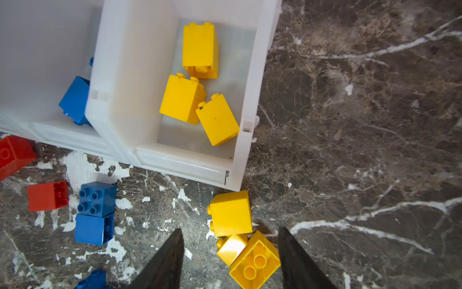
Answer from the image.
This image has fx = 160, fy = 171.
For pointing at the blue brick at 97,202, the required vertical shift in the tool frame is down.
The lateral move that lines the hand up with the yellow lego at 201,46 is 26 mm to the left.
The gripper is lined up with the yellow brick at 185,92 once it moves 42 mm to the left and 58 mm up.
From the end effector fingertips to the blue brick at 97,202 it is 185 mm.
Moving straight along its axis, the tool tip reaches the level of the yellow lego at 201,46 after 124 mm.
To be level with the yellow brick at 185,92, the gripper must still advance 106 mm.
